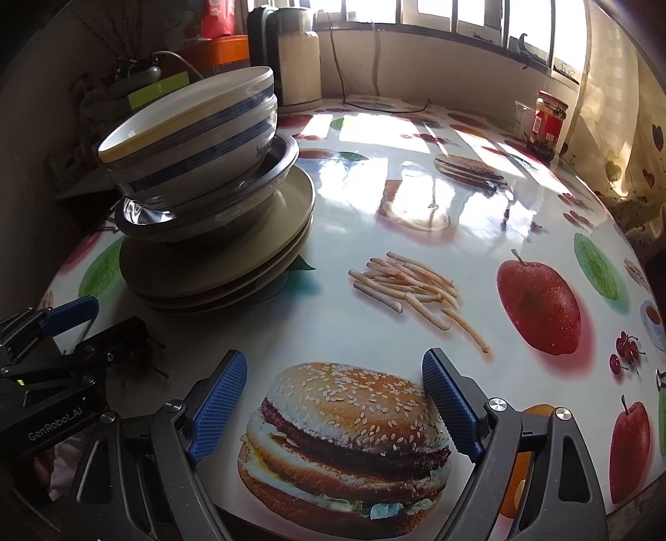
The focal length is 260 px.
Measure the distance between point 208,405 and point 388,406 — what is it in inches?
3.00

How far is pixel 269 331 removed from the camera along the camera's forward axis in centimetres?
13.3

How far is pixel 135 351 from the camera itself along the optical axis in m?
0.123

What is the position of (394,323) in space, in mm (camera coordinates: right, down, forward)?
(33, 22, 133)

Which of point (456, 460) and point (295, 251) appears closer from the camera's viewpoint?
point (456, 460)

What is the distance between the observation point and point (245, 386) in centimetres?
11.4

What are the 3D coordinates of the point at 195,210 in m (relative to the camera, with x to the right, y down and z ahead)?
(-0.068, -0.036, 0.110)

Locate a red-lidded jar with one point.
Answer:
(550, 125)

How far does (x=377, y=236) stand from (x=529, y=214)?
17.4 centimetres

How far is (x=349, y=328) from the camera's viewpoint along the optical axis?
132 mm

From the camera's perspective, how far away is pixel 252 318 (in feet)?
0.451

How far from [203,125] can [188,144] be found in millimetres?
10

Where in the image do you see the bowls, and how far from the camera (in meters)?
[196,137], 0.083 meters

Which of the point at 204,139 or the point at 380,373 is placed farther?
the point at 380,373

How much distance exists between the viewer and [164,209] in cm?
10.9

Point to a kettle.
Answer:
(298, 63)

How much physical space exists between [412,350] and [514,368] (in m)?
0.062

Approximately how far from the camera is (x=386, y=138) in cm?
29.8

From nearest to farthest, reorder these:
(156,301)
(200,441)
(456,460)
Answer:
(200,441)
(456,460)
(156,301)

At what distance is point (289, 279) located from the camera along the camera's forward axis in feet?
0.506
